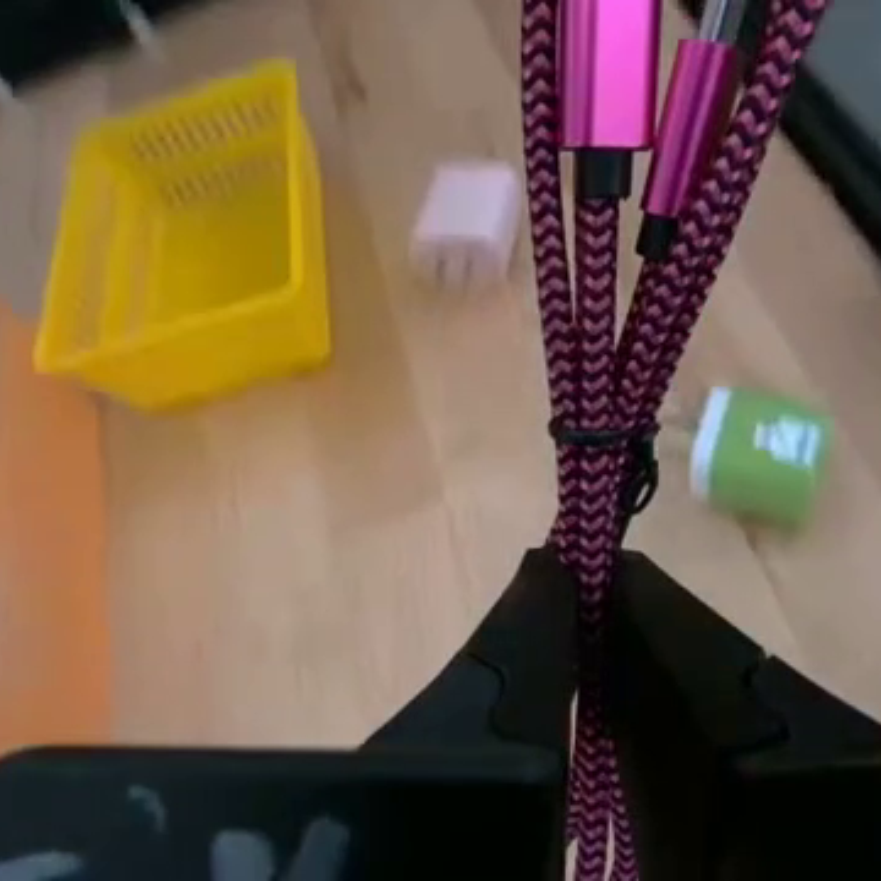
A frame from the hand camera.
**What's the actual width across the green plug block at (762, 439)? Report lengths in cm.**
It measures about 3.8 centimetres.

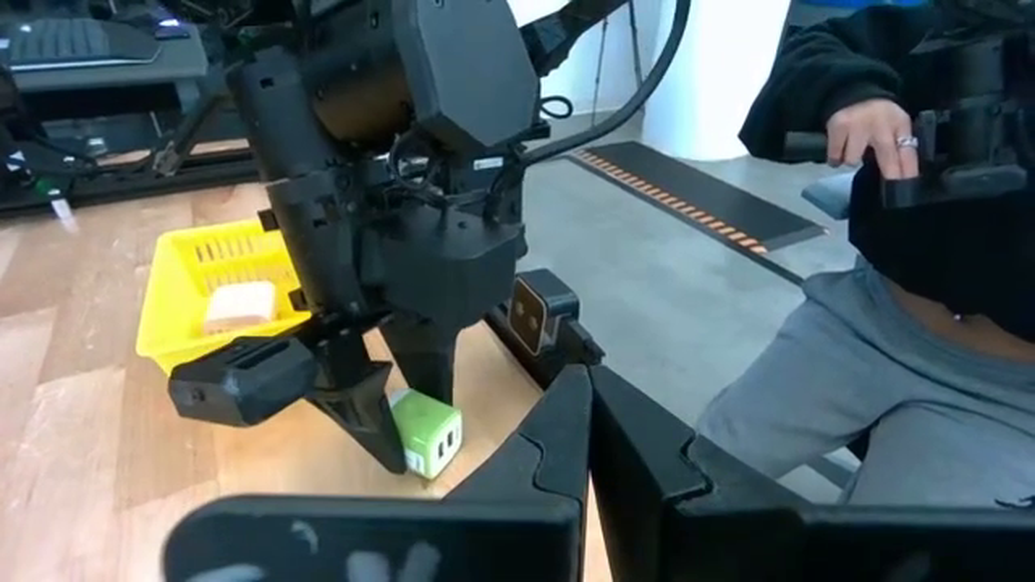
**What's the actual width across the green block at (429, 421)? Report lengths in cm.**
It measures about 3.3 centimetres.

